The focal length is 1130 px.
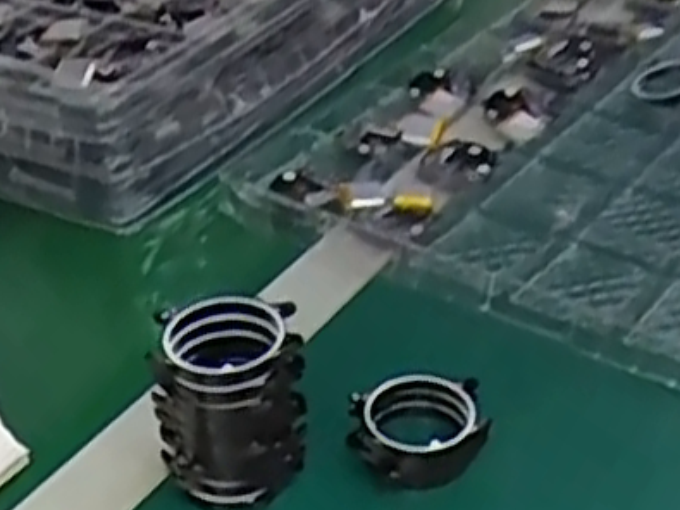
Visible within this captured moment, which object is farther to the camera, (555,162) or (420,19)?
(420,19)

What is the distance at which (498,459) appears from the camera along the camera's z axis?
48.2 cm

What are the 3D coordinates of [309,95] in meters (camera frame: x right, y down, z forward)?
(-0.020, -0.103, 0.744)

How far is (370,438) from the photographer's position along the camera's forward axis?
1.488 ft

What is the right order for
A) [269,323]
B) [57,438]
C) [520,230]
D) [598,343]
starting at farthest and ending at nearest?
[57,438], [520,230], [598,343], [269,323]

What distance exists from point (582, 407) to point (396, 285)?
0.114 metres

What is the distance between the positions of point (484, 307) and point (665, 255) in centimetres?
10.4

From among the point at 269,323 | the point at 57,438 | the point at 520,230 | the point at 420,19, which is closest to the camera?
the point at 269,323

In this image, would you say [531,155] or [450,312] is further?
[531,155]

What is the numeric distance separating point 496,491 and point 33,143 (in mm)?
318

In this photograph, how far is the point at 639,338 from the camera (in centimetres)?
50.5

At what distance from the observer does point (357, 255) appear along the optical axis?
1.939 feet

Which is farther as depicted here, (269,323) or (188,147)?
(188,147)

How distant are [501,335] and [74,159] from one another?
25.0cm

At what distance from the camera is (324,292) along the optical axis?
59.9cm

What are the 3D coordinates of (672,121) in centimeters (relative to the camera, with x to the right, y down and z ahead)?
(20.0, -8.0, 67.8)

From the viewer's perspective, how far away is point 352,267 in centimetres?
59.3

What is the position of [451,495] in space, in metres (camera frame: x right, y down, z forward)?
(0.047, 0.101, 0.473)

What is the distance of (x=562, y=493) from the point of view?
0.474 metres

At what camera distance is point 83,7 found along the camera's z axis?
26.95 inches

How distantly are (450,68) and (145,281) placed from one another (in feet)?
0.818

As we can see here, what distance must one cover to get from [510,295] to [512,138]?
0.537ft

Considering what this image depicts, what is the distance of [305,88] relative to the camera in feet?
2.416
